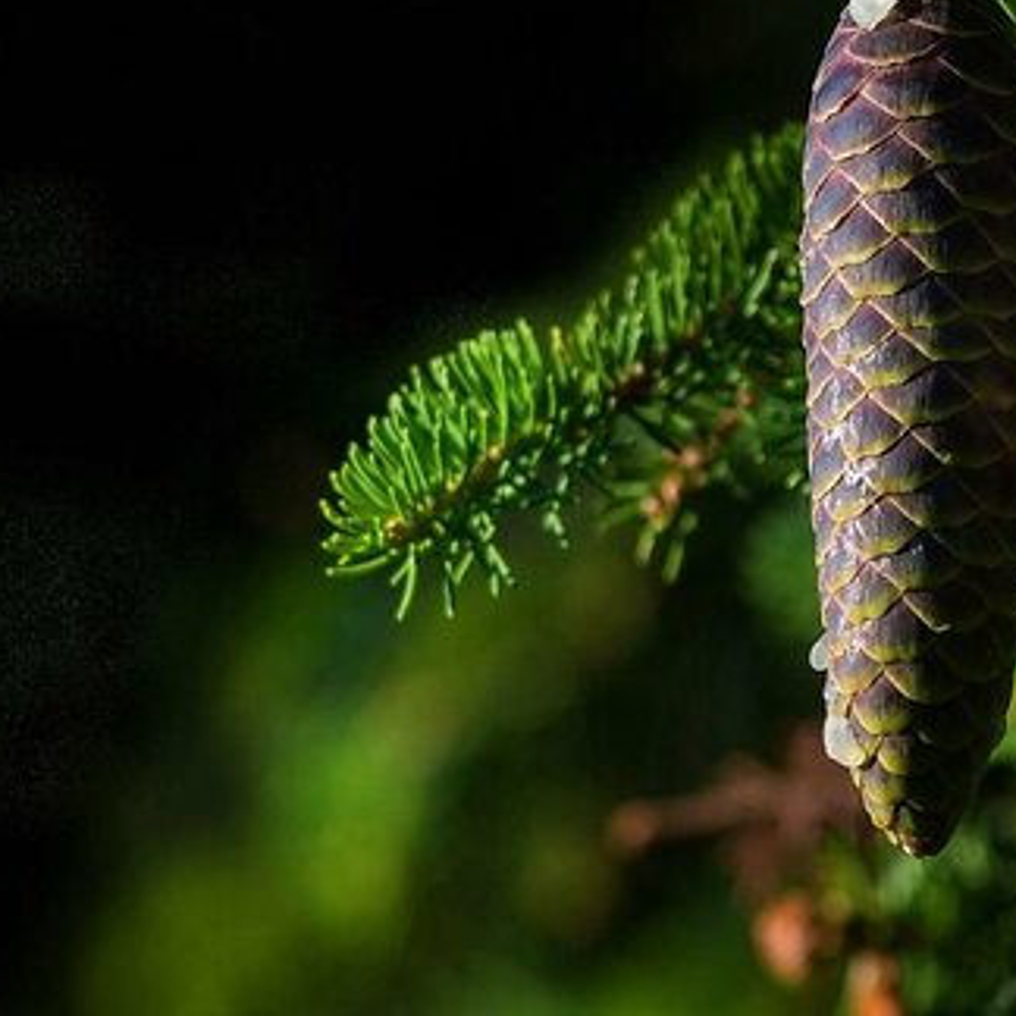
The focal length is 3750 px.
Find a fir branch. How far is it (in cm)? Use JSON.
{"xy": [581, 390], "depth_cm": 60.6}
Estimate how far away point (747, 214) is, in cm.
62.4
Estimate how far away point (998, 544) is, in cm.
47.7
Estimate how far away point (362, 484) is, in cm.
57.0
